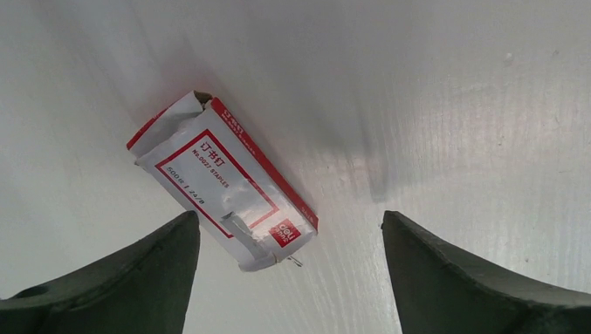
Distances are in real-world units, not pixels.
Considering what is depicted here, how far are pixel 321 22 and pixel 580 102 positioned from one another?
0.094 meters

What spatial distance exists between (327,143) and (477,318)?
87 mm

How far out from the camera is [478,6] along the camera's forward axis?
0.117m

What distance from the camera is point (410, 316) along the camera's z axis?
0.113 meters

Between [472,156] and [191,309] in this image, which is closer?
[472,156]

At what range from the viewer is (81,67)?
139 millimetres

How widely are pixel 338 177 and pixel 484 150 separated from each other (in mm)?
56

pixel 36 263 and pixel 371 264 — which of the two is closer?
pixel 371 264

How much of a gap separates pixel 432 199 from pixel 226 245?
0.088m

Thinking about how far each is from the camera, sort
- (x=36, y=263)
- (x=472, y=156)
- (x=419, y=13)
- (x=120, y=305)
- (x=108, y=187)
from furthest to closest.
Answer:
(x=36, y=263) > (x=108, y=187) > (x=472, y=156) > (x=419, y=13) > (x=120, y=305)

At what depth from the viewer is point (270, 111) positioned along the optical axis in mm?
142

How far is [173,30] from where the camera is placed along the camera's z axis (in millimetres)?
129

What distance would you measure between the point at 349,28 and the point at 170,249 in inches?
3.55

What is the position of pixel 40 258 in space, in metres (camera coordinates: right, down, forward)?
(-0.136, 0.049, 0.198)

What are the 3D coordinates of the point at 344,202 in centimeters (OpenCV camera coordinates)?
(2.1, 1.5, 16.1)

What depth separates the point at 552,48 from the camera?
0.121 metres

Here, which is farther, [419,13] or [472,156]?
[472,156]

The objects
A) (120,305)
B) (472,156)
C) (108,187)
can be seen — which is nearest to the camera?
(120,305)

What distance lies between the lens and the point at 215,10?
125 millimetres

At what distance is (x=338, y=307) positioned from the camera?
197 mm

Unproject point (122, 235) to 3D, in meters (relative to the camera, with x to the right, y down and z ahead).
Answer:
(-0.085, 0.033, 0.183)

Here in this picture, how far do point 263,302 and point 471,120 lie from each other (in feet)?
0.450

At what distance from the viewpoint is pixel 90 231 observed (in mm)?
184
